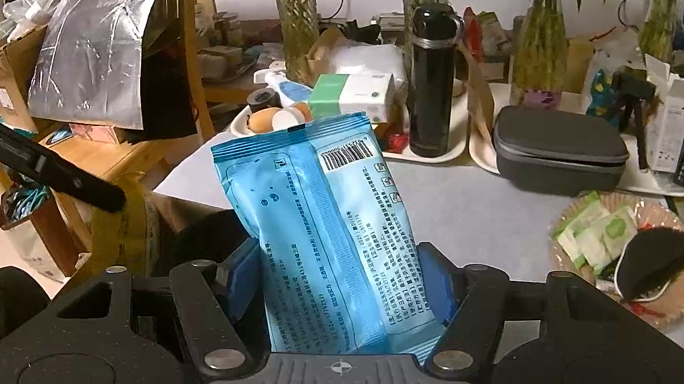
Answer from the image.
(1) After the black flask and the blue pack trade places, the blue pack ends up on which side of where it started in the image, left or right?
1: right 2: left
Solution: 1
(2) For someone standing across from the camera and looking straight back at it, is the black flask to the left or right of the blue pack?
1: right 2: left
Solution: 2
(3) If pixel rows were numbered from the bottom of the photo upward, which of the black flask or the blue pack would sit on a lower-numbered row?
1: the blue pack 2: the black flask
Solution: 1
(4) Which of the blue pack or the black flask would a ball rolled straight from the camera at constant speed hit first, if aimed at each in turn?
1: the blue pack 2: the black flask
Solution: 1
